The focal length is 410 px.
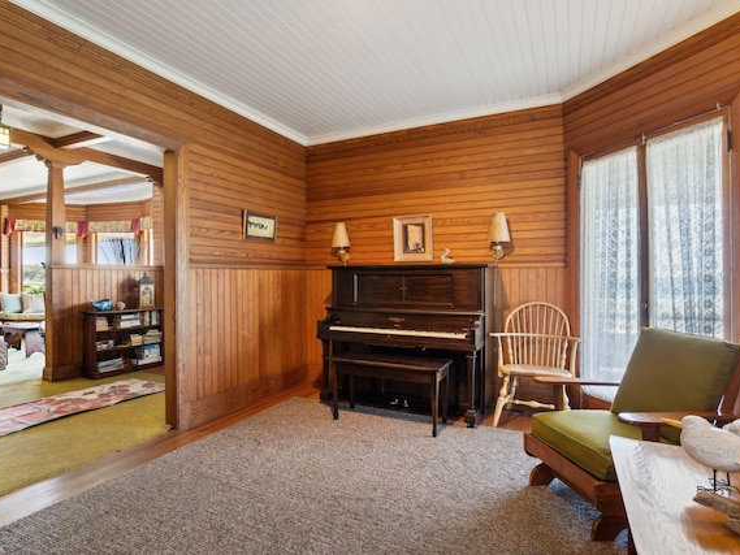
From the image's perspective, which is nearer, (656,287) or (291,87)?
(656,287)

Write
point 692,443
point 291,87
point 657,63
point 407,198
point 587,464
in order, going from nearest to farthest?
point 692,443 < point 587,464 < point 657,63 < point 291,87 < point 407,198

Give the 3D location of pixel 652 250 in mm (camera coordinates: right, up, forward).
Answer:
(2039, 197, 2983)

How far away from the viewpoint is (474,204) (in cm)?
407

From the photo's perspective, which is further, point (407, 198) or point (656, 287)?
point (407, 198)

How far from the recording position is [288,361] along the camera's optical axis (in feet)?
14.9

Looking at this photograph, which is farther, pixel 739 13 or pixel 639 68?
pixel 639 68

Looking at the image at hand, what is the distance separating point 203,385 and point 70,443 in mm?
980

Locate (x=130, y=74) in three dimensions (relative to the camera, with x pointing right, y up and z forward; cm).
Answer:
(-172, 146, 289)

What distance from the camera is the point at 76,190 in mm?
7350

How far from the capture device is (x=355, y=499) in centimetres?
224

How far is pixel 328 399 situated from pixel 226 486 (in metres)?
1.72

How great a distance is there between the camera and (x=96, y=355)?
194 inches

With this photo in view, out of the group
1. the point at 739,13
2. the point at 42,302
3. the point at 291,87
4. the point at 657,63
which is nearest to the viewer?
the point at 739,13

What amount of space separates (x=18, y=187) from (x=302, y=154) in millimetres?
6797

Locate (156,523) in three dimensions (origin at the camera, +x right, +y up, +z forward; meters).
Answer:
(-1.06, -1.22, 2.00)

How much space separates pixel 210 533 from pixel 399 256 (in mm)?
3032

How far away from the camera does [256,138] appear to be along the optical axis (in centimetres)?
411

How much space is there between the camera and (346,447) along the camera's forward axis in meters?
2.93

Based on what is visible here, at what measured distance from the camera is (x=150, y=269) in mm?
6028

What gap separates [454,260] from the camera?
413cm

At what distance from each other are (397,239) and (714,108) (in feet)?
8.74

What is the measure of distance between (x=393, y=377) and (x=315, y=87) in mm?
2566
